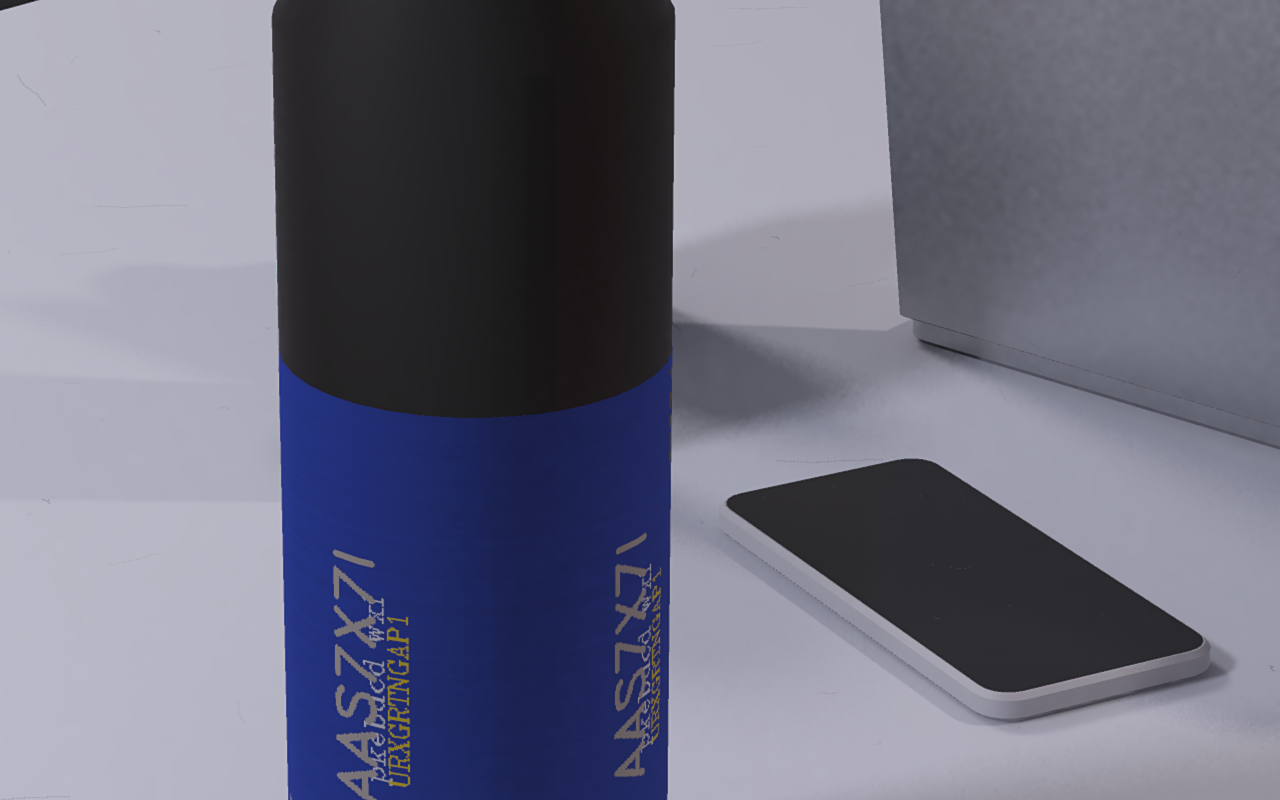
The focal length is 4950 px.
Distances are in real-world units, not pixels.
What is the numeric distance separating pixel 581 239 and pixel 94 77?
2.416 feet

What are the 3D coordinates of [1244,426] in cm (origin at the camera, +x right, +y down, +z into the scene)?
(17.8, 0.8, 145.9)

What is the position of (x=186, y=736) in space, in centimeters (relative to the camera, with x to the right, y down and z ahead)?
(-11.7, 8.7, 127.3)

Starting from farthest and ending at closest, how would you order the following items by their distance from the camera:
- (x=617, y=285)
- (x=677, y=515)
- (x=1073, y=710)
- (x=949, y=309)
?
(x=949, y=309) > (x=677, y=515) > (x=1073, y=710) > (x=617, y=285)

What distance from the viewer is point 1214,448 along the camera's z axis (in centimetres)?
145.6

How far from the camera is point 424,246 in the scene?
105.2 cm

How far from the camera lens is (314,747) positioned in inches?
43.96

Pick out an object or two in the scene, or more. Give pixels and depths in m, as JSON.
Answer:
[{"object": "phone", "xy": [964, 589], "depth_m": 1.341}]

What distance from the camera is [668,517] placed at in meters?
1.116

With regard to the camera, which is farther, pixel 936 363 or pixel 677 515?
pixel 936 363

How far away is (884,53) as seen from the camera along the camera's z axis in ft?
4.887

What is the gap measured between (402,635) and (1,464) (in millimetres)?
376

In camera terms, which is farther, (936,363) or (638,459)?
(936,363)

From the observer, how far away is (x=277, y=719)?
1283mm

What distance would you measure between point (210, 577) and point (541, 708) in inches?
11.31

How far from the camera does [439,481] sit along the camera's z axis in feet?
3.518

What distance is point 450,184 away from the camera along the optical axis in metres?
1.046

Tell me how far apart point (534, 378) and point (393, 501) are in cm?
4.3
